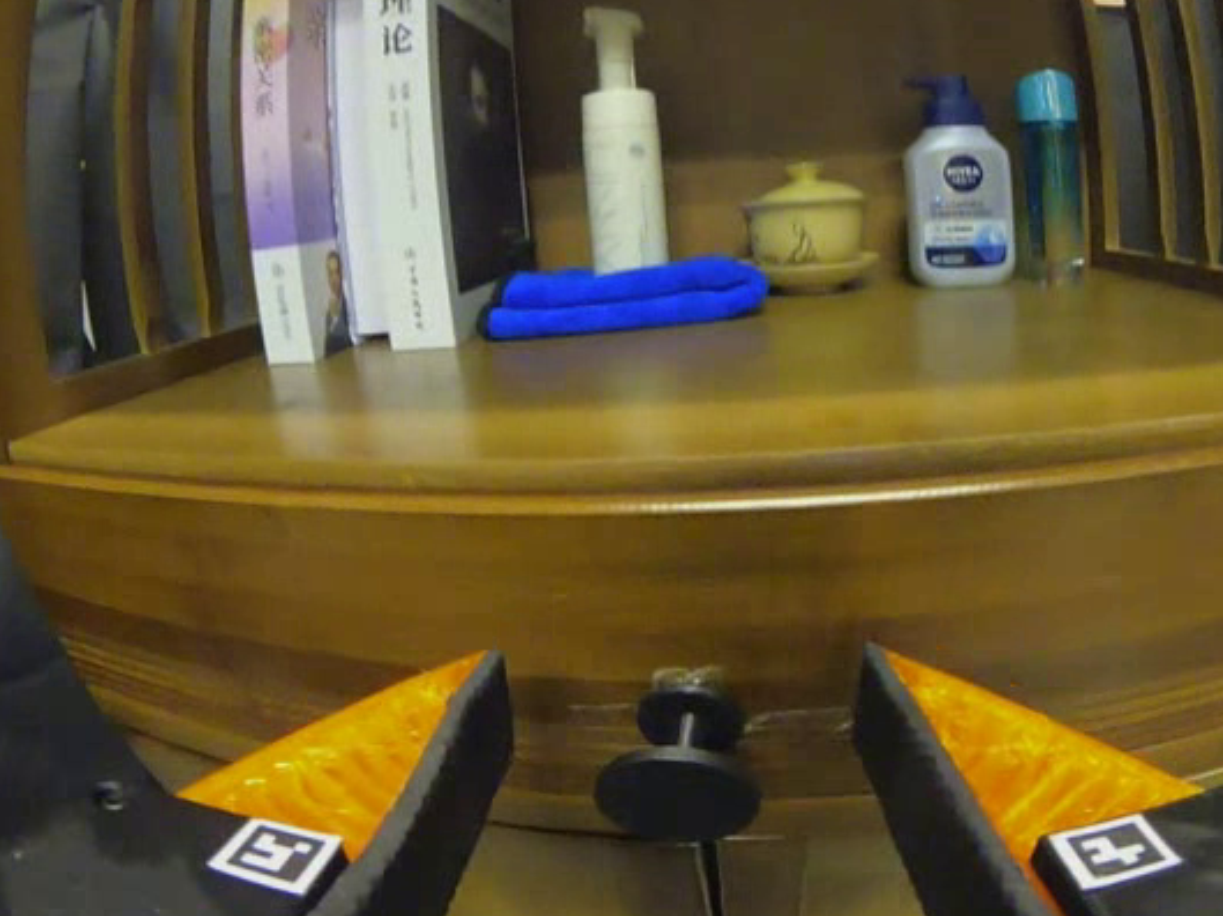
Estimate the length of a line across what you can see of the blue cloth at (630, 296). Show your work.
Real span ≈ 12.7 cm
Edge pixels: (493, 309), (765, 285)
Span in the image = sqrt((765 - 493)^2 + (309 - 285)^2) = 273 px
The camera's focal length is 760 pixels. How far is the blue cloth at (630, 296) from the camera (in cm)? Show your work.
Distance from the camera = focal length * real span / span in the image = 760 * 12.7 / 273 = 35.4 cm
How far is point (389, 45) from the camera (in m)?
0.310
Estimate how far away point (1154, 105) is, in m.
0.355
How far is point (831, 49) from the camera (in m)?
0.466
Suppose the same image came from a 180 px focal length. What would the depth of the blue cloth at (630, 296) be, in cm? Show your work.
Distance from the camera = focal length * real span / span in the image = 180 * 12.7 / 273 = 8.4 cm
